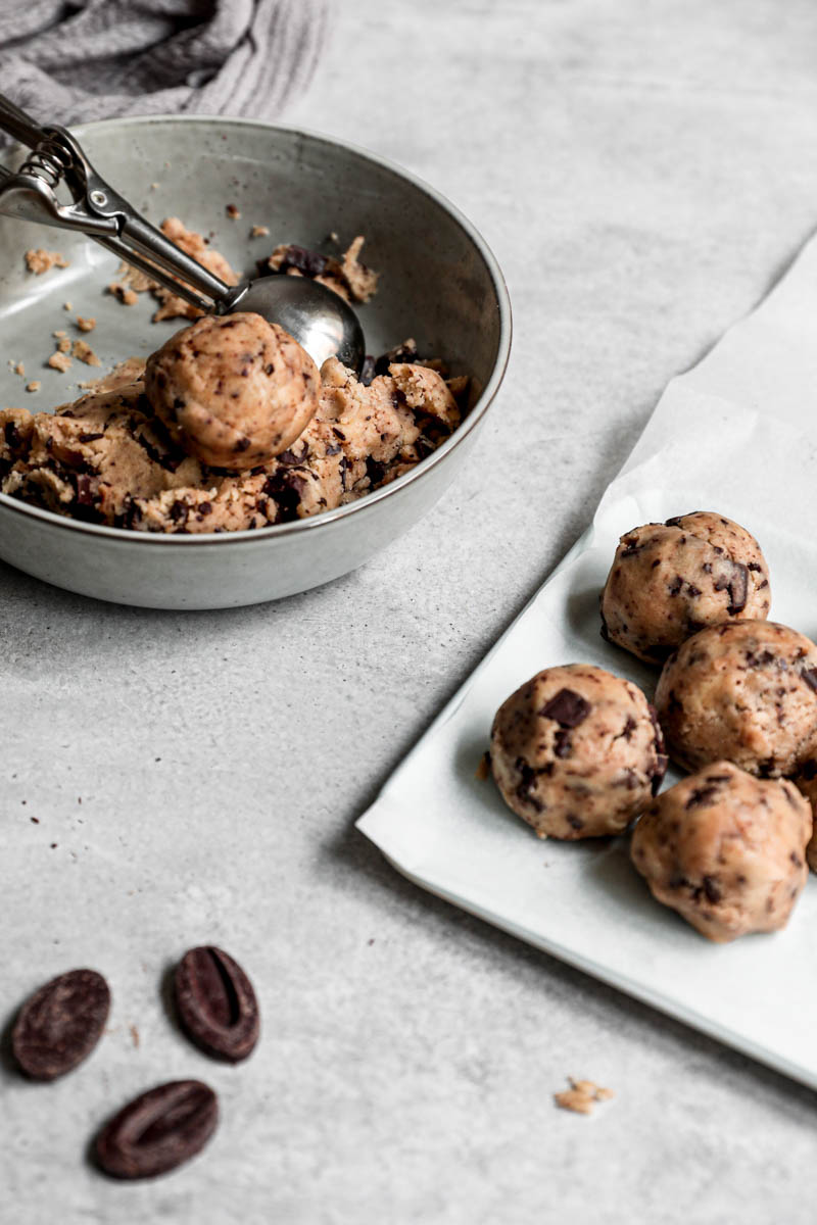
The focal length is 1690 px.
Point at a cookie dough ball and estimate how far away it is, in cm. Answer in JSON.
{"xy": [577, 752], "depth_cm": 40.1}
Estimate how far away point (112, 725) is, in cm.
44.8
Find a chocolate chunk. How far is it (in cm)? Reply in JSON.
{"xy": [158, 1129], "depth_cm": 36.9}
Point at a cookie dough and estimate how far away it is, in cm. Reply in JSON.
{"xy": [725, 850], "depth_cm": 38.4}
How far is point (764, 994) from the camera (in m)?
0.388
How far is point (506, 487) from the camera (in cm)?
53.7
